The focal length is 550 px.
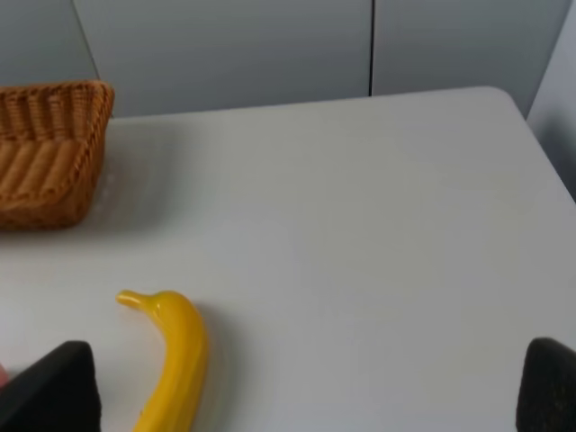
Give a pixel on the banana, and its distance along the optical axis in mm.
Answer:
(176, 361), 408 mm

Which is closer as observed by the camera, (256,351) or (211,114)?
(256,351)

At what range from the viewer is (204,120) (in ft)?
2.169

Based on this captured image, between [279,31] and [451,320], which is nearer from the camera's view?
[451,320]

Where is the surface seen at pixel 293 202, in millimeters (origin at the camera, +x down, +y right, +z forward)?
(-16, 4, 559)

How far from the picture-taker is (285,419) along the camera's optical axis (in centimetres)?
40.6

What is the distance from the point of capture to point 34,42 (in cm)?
71.4

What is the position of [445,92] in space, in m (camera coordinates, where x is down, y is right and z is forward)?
(-0.154, 0.192, 0.679)

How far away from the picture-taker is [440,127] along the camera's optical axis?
2.071 ft

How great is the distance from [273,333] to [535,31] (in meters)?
0.530

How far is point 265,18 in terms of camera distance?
69.1 centimetres

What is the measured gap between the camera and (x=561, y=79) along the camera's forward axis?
2.311 ft

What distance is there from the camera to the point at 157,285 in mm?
495

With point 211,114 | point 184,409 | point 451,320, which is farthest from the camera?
point 211,114

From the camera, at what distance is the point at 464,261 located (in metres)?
0.498

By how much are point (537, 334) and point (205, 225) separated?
31.1 centimetres

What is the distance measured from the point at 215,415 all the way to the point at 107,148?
0.352 m

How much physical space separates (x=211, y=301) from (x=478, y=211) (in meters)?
0.273
